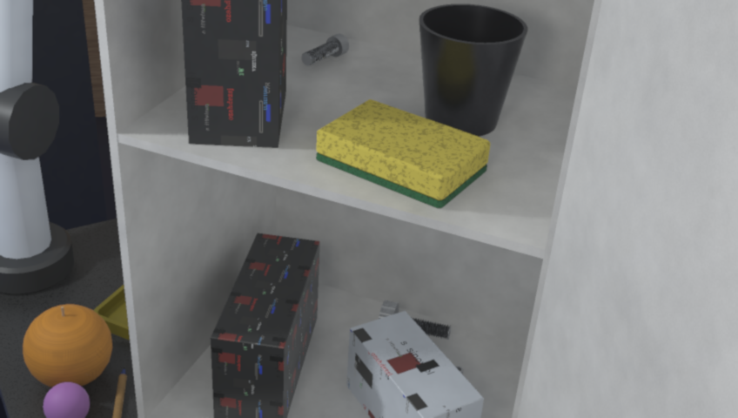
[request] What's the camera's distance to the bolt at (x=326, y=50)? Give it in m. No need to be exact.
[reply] about 0.81 metres
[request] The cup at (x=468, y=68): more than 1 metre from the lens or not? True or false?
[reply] false
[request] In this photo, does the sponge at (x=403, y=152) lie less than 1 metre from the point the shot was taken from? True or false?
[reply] true
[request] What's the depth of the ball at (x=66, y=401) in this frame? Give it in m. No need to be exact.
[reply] about 0.82 metres
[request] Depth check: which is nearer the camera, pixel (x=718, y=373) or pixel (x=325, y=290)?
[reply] pixel (x=718, y=373)
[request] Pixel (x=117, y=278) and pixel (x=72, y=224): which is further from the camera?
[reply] pixel (x=72, y=224)
